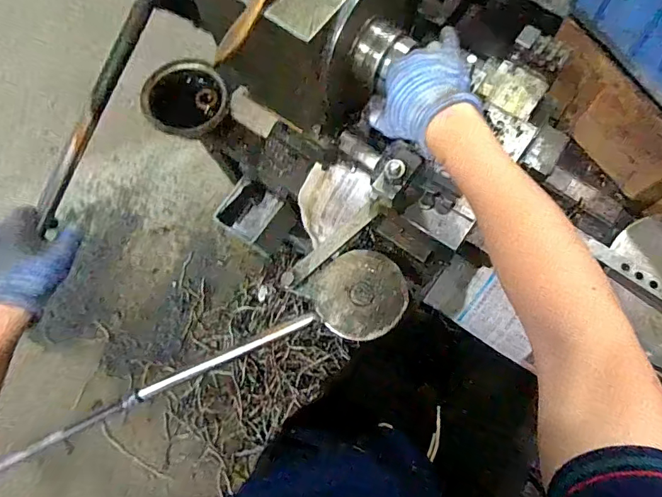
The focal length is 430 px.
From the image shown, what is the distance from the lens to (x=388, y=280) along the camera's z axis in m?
0.470

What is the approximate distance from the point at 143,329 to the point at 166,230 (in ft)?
1.083

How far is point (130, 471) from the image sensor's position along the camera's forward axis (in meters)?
1.293

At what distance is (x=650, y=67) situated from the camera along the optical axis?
484 mm

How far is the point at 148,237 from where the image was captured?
59.73 inches

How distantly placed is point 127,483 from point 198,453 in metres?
0.207

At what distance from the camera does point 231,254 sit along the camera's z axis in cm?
143.3

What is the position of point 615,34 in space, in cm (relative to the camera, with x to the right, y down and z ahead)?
(35.2, -26.5, 50.6)

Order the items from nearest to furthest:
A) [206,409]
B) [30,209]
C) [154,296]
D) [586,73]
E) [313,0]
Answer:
[313,0] → [30,209] → [586,73] → [206,409] → [154,296]

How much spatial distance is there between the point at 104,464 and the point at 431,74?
139.8 cm

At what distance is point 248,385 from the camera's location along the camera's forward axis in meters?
1.302

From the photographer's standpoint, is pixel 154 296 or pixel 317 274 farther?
pixel 154 296

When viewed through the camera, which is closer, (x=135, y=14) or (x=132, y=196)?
(x=135, y=14)

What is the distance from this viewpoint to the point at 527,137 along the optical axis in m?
0.475

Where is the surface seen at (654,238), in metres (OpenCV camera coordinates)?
(0.387, -0.012, 0.471)

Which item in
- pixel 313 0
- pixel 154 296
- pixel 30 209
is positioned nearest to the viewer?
pixel 313 0

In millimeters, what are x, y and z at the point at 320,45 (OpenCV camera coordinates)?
(-8, -201, 443)

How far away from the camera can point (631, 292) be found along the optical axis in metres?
0.455

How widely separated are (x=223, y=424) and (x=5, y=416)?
59.5cm

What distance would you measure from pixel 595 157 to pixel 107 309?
1.423m

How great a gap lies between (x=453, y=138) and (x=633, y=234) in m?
0.297

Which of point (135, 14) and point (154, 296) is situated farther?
point (154, 296)

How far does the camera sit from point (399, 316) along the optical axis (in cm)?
46.0
